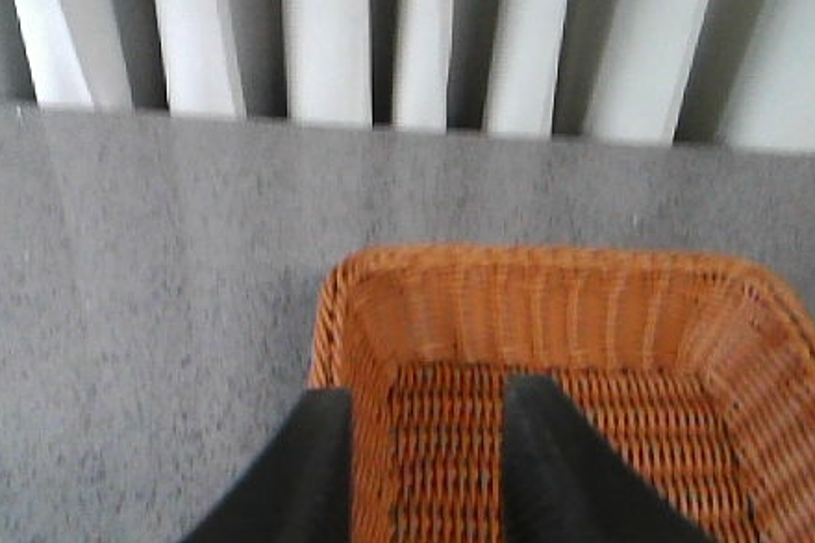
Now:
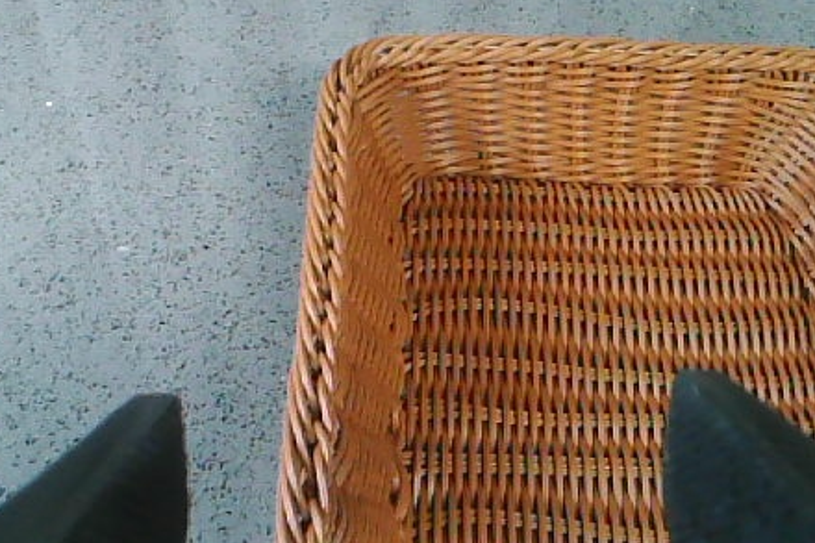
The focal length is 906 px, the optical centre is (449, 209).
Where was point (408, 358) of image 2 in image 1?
[393, 521]
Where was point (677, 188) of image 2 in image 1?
[624, 371]
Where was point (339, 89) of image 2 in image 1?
[336, 290]
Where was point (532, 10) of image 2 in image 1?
[499, 220]
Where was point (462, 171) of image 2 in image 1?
[439, 358]
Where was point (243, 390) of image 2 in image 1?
out of view
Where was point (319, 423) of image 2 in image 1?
out of view
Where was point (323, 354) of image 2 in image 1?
hidden
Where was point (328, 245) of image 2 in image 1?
hidden
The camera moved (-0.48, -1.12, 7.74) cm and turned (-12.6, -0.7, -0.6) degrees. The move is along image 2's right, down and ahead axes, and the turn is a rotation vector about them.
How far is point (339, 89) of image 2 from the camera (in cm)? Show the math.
In image 1: (336, 290)
Lens distortion: small
Without the rotation = (336, 290) rotated by (12.6, 0.7, 0.6) degrees = (347, 89)
Disparity in x = 347 − 339 = 8 px, too small to triangulate
Estimated depth ≈ 37.6 cm
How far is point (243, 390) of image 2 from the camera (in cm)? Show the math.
In image 1: out of view, so can't triangulate
Estimated depth ≈ 35.7 cm
